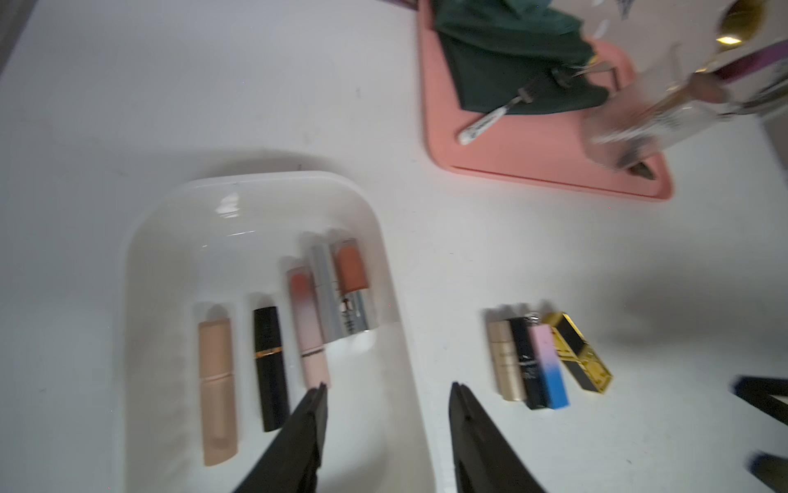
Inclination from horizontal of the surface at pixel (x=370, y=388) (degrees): 1°
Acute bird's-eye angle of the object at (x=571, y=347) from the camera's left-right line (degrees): 53°
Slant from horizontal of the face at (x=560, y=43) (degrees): 10°
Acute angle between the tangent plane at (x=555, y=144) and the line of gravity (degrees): 89°
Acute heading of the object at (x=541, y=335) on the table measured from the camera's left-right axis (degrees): 81°
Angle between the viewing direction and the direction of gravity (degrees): 23°
